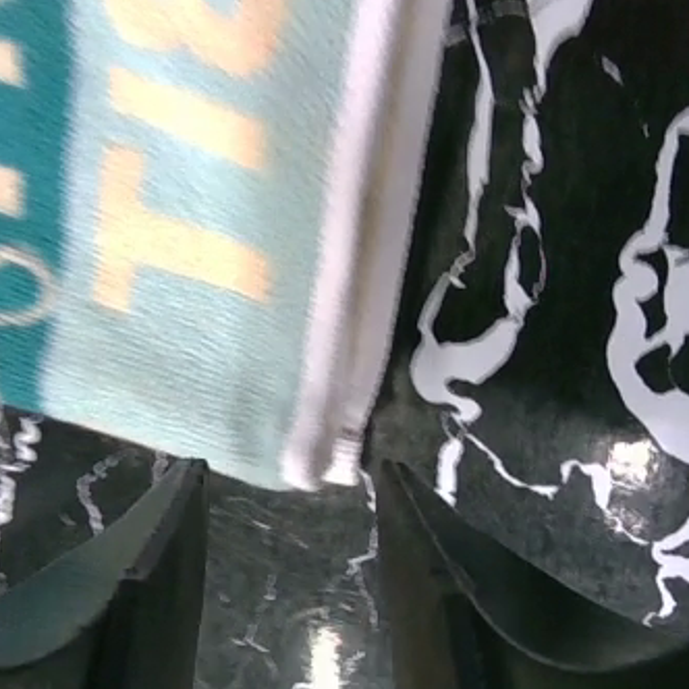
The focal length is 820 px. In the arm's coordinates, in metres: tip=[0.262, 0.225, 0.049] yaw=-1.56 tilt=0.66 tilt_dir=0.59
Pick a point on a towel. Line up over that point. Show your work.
Towel: pixel (65, 140)
Spot straight below the gripper: (337, 434)
Error right in the image ≈ -0.057 m
Error up in the image ≈ 0.059 m
Image right, in the arm's axes = (cos(yaw), sin(yaw)) = (cos(-1.56), sin(-1.56)) = (0.011, -1.000)
Image up, in the arm's axes = (-sin(yaw), cos(yaw)) = (1.000, 0.011)
Move = error right × image right + error up × image up = -0.057 × (0.011, -1.000) + 0.059 × (1.000, 0.011) = (0.058, 0.058) m
Target = tip + move = (0.262, 0.225) + (0.058, 0.058) = (0.320, 0.283) m
Length of the move = √(0.058² + 0.058²) = 0.082 m
Already lined up (within 0.02 m)? 0.082 ≥ 0.02, so no
